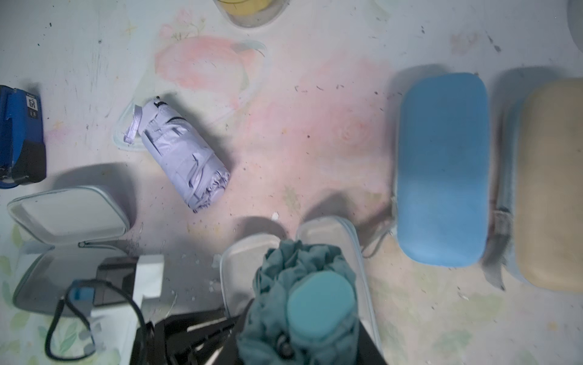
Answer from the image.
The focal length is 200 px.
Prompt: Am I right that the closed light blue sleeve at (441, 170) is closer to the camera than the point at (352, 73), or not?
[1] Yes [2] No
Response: 1

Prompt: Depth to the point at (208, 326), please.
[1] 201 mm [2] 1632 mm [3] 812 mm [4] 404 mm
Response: 1

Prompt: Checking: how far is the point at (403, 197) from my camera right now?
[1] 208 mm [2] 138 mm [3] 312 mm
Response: 1

